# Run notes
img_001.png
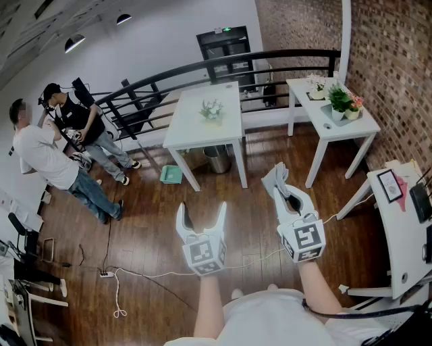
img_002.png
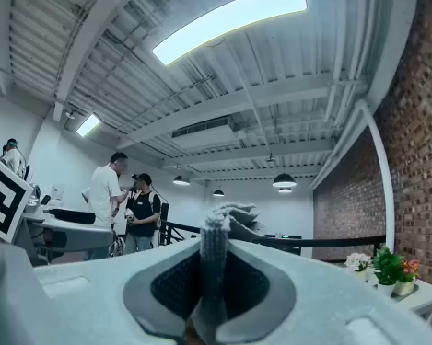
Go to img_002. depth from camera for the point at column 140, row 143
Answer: 3.98 m
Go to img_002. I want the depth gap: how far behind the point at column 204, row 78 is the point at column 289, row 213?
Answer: 3.59 m
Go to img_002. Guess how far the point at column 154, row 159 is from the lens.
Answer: 4.74 m
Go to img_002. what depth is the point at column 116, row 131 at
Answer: 3.20 m
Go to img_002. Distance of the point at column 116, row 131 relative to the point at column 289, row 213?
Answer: 6.77 m
